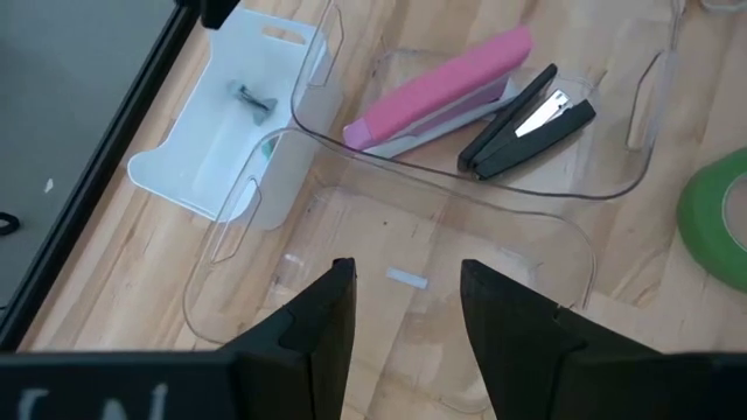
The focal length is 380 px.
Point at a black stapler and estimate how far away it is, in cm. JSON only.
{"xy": [509, 144], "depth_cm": 34.2}
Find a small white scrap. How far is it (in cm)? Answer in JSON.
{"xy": [395, 274], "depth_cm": 35.8}
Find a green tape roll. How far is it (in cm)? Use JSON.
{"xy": [717, 249], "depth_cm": 28.9}
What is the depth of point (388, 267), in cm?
36.1
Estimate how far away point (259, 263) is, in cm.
38.9
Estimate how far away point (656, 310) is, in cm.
30.8
